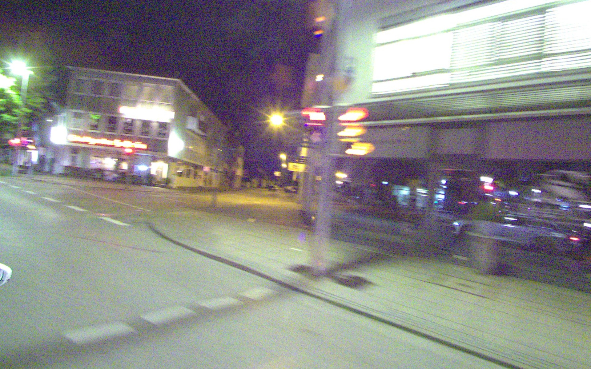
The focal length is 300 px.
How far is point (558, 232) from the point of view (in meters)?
6.45

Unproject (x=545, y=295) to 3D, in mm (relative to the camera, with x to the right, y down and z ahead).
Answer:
(4564, 1817, 5573)

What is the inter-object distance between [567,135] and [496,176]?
11.6 m

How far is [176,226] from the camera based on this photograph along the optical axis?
901cm

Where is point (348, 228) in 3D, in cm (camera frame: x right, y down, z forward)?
(162, 108, 950)

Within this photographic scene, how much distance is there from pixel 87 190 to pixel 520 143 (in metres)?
22.6

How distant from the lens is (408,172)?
46.2 feet

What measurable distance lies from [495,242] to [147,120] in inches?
1185

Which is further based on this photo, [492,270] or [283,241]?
[283,241]

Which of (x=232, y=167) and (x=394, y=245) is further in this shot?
(x=232, y=167)

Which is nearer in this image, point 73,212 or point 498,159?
point 498,159

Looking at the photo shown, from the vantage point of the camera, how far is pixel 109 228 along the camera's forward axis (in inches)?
317

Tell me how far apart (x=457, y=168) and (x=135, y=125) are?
29.6m

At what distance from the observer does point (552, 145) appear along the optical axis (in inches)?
254

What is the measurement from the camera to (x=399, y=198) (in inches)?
557

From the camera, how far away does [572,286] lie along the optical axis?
608cm

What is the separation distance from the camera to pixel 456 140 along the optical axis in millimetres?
7574

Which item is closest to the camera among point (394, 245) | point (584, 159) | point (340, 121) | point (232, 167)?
point (340, 121)

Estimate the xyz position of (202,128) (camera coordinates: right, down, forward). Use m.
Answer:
(-10.43, -6.88, 33.65)

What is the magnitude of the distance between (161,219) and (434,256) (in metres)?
8.38

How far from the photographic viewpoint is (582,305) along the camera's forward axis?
205 inches

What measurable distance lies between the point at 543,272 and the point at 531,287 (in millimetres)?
687

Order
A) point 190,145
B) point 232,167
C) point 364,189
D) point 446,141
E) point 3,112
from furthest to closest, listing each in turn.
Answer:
point 232,167
point 190,145
point 3,112
point 364,189
point 446,141
